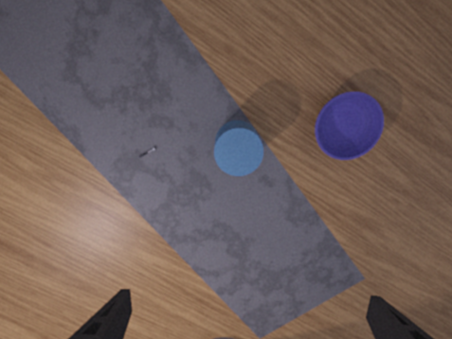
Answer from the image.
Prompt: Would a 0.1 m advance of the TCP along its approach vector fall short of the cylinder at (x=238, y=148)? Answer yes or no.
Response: Yes

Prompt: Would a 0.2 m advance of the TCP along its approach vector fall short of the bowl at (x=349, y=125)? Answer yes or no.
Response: Yes

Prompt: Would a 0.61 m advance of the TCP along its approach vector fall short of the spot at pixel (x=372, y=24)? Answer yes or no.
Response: No

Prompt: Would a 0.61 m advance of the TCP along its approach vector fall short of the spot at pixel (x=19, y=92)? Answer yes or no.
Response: No

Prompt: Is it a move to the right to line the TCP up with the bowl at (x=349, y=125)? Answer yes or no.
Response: Yes

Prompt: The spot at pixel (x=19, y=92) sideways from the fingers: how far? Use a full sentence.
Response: The TCP must translate sideways to align with the spot at pixel (x=19, y=92), by 272 mm to the left.

